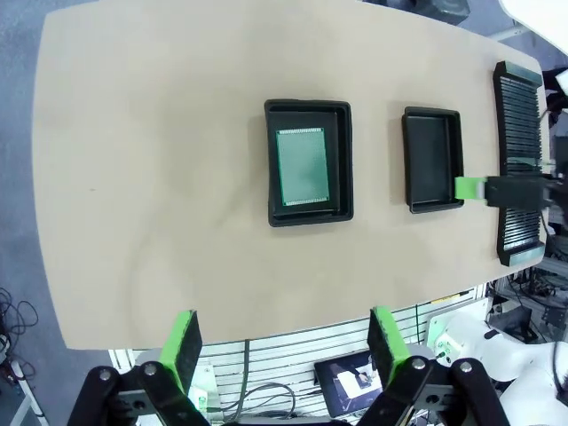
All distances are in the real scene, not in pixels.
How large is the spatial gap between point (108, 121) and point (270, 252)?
331 millimetres

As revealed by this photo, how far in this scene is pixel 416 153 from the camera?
555 millimetres

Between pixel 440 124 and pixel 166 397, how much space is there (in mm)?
632

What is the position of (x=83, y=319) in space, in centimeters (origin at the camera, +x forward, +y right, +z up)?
(45.0, -34.1, -17.4)

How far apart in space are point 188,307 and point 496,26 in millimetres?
2531

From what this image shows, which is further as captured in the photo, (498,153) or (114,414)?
(498,153)

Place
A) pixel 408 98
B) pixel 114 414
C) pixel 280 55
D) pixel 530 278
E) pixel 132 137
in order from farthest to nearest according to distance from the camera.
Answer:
1. pixel 530 278
2. pixel 408 98
3. pixel 280 55
4. pixel 132 137
5. pixel 114 414

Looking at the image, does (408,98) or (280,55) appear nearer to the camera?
(280,55)

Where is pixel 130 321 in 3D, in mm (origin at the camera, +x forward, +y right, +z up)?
(472, -257, -175)

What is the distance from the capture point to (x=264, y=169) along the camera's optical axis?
1.615 feet

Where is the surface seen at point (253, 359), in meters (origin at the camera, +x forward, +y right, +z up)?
(0.686, -0.071, -0.330)

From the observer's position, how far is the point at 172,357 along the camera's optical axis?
117 millimetres

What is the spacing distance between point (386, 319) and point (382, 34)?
55.1 cm

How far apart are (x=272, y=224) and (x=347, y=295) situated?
203mm

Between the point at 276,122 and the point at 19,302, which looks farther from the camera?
the point at 19,302

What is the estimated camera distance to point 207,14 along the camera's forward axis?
0.432 metres

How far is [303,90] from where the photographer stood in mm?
489

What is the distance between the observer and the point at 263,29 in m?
0.457

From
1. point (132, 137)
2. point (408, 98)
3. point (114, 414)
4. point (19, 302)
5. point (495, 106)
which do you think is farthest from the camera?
point (19, 302)

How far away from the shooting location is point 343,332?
0.731 m

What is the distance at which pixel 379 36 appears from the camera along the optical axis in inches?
19.93

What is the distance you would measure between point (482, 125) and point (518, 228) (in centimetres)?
27.2

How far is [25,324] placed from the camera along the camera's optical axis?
1.185 meters
